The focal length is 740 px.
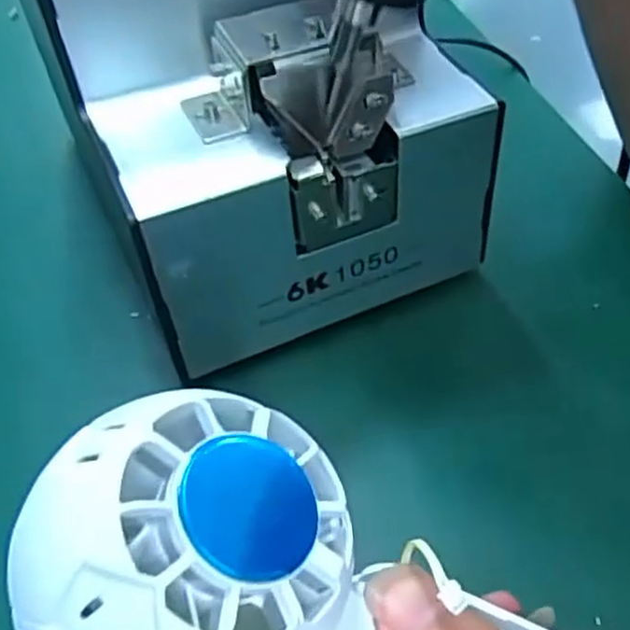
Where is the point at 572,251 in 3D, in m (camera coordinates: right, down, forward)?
(0.114, -0.028, 0.315)

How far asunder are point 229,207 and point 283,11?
6.7 centimetres

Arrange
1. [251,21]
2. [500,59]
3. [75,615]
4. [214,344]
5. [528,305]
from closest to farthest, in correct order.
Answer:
[75,615]
[251,21]
[214,344]
[528,305]
[500,59]

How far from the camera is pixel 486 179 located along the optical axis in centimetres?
26.0

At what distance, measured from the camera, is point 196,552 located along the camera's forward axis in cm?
12.7

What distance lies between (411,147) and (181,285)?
0.274 ft

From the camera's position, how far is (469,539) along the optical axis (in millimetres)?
241

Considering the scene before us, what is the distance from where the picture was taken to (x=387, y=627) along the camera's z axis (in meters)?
0.15

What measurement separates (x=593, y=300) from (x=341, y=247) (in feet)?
0.38

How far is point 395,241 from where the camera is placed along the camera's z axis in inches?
10.39

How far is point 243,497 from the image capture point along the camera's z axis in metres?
0.14

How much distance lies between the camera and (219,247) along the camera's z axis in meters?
0.23

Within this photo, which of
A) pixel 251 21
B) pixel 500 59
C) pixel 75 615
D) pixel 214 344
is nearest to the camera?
pixel 75 615

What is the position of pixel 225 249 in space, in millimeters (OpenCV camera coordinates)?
(-26, -20, 232)

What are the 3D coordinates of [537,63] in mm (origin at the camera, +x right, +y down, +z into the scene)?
(124, -138, 398)

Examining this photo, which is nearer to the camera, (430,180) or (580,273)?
(430,180)

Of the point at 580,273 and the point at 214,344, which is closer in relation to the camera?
the point at 214,344

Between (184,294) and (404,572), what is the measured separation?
0.12 meters

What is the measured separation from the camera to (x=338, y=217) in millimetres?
244

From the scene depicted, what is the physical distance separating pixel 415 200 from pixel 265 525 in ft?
0.48

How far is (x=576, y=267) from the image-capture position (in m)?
0.31

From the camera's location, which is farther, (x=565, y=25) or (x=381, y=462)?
(x=565, y=25)
